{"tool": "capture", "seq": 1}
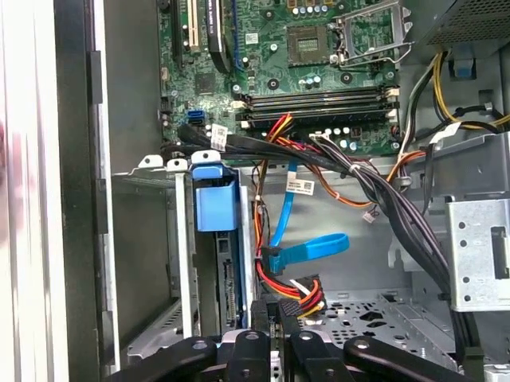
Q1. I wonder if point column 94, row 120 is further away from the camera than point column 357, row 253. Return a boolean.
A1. false

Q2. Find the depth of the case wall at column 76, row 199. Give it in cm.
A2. 17.7

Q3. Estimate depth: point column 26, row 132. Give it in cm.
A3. 37.0

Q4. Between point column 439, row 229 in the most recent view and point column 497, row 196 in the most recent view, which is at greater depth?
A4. point column 439, row 229 in the most recent view

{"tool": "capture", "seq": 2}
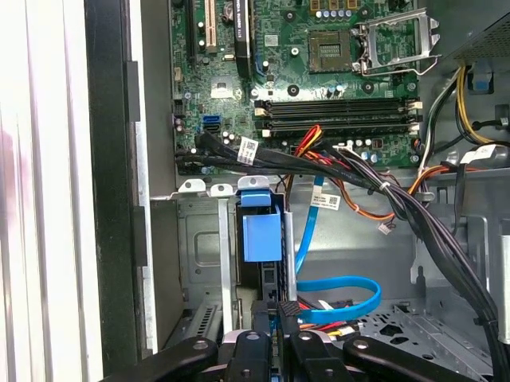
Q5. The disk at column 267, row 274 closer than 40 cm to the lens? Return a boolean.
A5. true

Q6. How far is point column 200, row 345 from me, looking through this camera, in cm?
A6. 10.0

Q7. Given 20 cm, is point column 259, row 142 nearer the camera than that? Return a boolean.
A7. false

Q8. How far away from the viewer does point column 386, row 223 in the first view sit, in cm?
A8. 33.1

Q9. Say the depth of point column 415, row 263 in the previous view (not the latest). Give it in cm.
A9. 27.1

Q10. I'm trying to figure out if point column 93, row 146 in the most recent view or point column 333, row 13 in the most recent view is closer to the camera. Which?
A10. point column 93, row 146 in the most recent view

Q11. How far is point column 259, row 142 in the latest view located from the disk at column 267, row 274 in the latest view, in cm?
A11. 16.5

